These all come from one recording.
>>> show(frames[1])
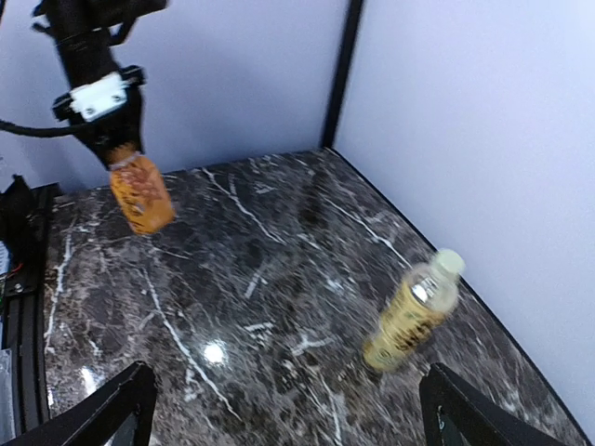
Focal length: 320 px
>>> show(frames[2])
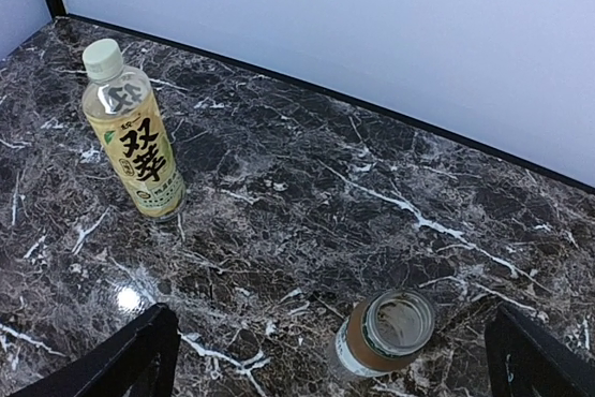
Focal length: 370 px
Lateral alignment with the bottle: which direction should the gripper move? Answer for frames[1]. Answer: right
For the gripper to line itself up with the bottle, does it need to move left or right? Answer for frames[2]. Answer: left
